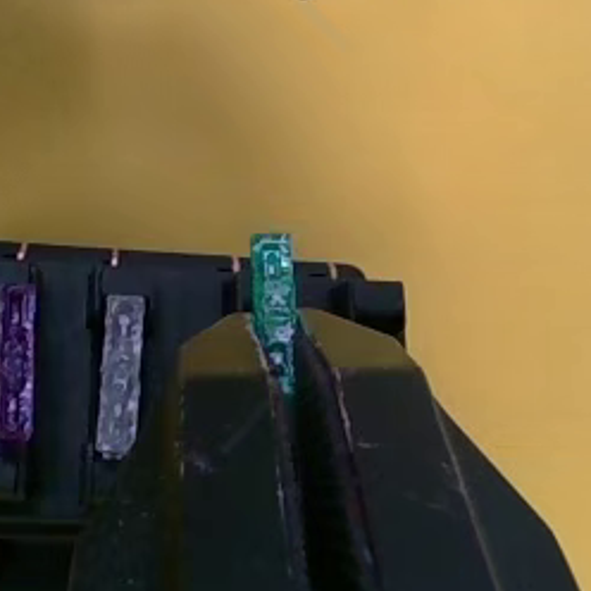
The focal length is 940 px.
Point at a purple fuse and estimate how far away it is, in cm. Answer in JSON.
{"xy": [15, 296], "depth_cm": 12.8}
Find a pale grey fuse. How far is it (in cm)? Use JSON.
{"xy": [127, 308], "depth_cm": 13.0}
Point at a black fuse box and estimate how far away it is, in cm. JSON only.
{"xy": [10, 508], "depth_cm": 12.1}
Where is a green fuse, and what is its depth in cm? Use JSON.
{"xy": [275, 294], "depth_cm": 10.5}
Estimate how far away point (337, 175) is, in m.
0.16
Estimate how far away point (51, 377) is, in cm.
12.8
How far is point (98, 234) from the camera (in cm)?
14.9
